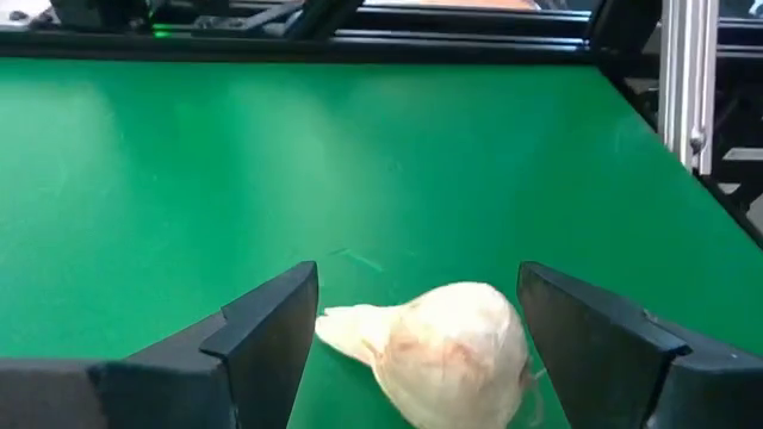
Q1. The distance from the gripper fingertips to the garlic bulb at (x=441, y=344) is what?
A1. 2.0cm

